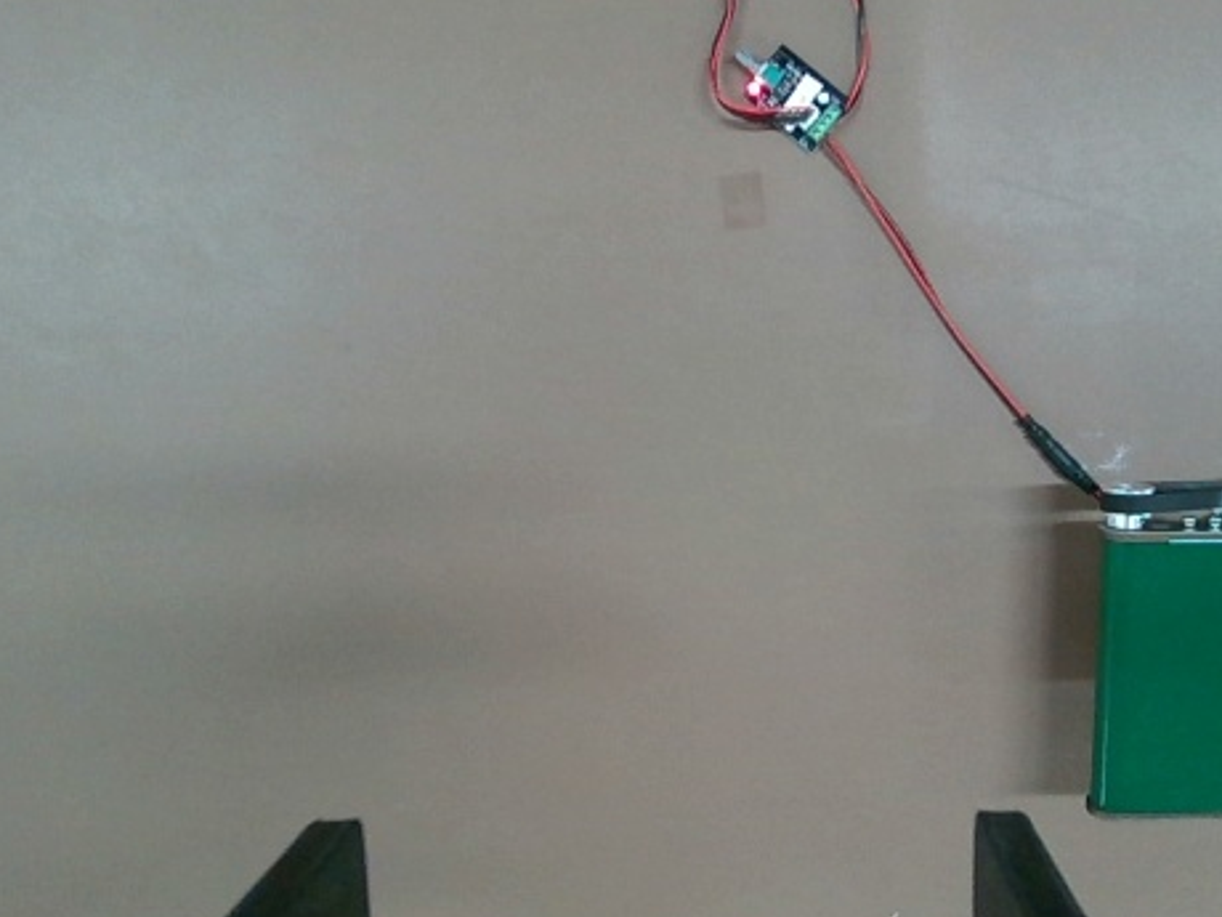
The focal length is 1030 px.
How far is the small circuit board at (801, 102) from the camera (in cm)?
56.4
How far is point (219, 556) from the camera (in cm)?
59.1
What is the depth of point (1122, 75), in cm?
56.7
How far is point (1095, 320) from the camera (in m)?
0.585
